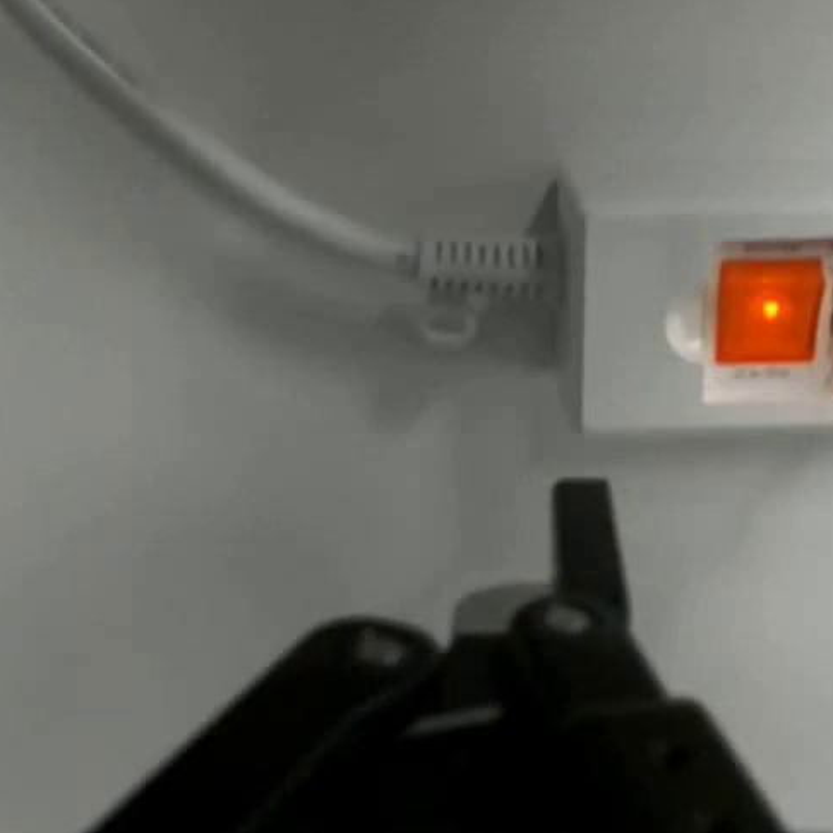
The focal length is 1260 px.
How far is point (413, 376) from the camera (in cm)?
29.3
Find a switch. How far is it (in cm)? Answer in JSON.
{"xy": [768, 314], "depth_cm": 25.7}
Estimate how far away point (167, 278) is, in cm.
28.1
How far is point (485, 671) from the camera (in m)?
0.13
